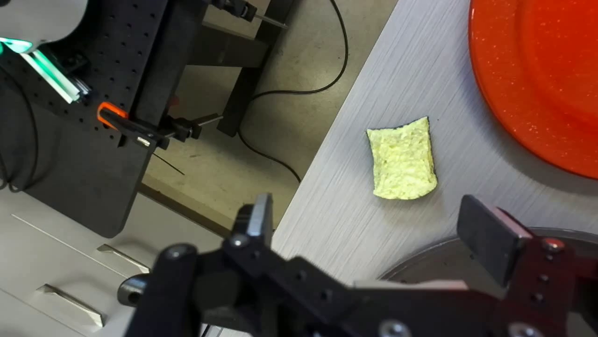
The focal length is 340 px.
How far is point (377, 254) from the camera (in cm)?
34.2
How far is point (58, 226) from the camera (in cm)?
101.6
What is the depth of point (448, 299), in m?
0.088
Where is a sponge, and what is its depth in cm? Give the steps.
Position in the image: (403, 159)
Edge pixels: (396, 127), (407, 200)
Size in pixels = √((407 - 396)² + (200 - 127)²) = 74 px
True size ≈ 6.4 cm
Distance from the camera = focal length · true size / size in pixels = 340 · 6.4 / 74 = 29.4 cm
